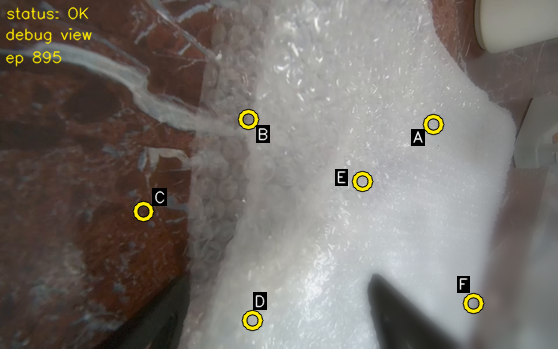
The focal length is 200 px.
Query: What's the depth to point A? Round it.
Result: 19 cm.
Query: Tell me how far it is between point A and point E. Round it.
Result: 11 cm.
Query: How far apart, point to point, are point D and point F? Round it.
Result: 39 cm.
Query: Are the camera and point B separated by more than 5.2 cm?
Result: Yes.
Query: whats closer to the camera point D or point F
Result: Point D.
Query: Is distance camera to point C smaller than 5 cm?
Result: No.
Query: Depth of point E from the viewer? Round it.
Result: 15 cm.
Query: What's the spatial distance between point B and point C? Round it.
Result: 6 cm.
